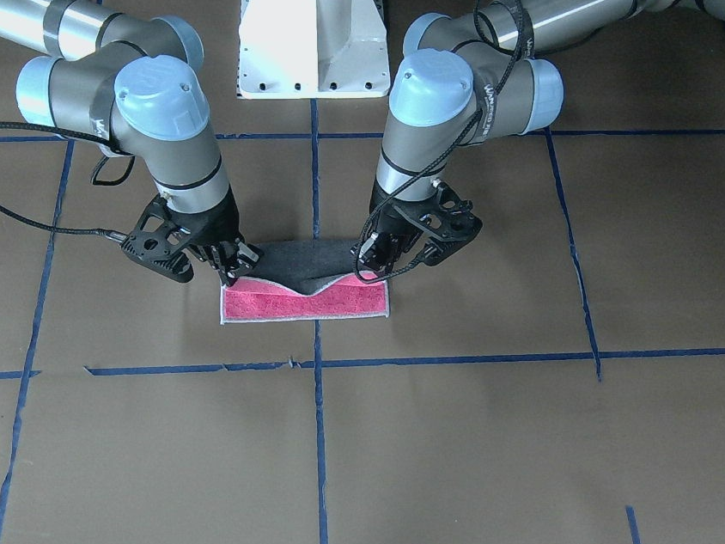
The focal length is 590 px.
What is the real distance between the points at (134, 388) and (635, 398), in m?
0.70
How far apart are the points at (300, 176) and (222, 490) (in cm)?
49.0
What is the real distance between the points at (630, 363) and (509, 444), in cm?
22.1
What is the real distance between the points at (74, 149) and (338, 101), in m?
0.44
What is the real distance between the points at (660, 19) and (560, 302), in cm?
65.8
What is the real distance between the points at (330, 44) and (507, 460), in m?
0.73
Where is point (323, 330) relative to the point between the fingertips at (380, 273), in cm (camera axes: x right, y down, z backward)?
-8.2, 8.1, -0.5
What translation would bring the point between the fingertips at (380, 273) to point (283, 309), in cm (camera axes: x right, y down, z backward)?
-14.1, 5.2, -1.3
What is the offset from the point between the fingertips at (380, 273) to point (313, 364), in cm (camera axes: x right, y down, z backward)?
-9.4, 12.8, 1.4
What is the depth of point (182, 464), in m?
0.77
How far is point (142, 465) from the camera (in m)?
0.77
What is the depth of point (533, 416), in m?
0.82
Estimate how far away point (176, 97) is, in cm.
52.9
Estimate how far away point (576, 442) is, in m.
0.81
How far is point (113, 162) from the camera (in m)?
0.95
